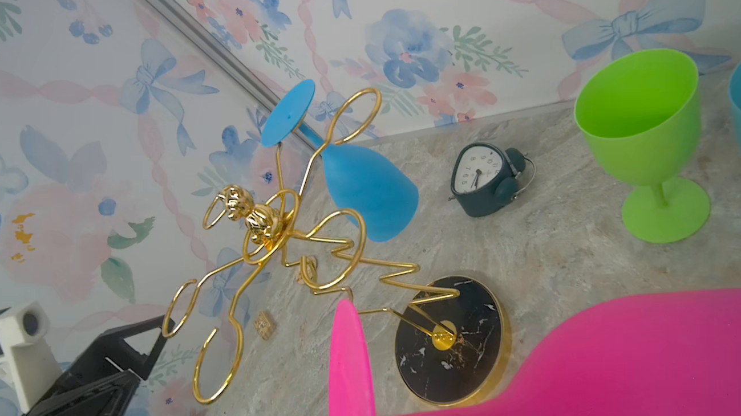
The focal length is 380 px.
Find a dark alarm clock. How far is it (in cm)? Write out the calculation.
Pixel: (485, 188)
Opposite edges: (460, 203), (514, 148)
Size in pixels = √((514 − 460)² + (203 − 148)²) = 77 px
Real size ≈ 10.1 cm
Distance from the camera = focal length × real size / size in pixels = 380 × 10.1 / 77 = 49.8 cm
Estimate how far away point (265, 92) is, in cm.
87.8
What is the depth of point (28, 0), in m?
0.61
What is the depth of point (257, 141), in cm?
89.8
